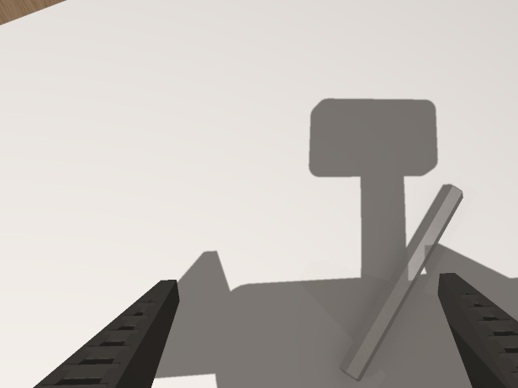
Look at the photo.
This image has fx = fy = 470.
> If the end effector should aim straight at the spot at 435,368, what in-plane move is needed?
4.4 cm to the right, 4.7 cm down.
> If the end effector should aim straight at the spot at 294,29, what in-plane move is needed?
0.5 cm to the left, 6.1 cm up.
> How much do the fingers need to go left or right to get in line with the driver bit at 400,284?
3.2 cm to the right.
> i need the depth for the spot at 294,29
19.7 cm.
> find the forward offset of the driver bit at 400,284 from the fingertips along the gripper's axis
2.9 cm.
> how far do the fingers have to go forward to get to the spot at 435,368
1.8 cm.
